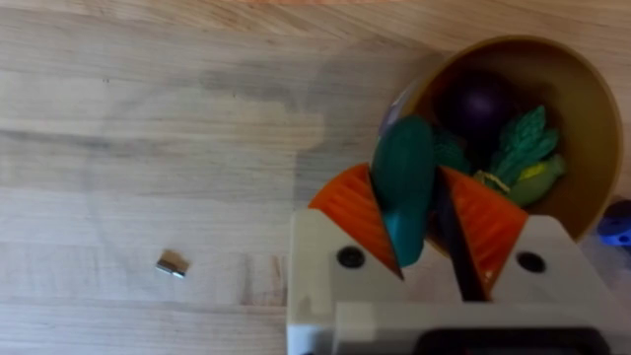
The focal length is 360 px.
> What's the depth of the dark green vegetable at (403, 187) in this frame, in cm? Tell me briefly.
Depth: 16.1 centimeters.
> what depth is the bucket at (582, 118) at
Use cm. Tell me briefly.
Approximately 24.0 centimeters.
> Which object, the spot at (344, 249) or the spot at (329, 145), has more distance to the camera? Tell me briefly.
The spot at (329, 145), by depth.
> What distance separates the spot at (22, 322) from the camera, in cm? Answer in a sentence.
Its depth is about 28.5 centimeters.
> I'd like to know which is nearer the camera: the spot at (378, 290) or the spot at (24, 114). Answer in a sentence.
The spot at (378, 290) is closer to the camera.
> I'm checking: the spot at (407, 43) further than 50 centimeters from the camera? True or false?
false
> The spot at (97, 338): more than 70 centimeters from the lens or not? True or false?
false
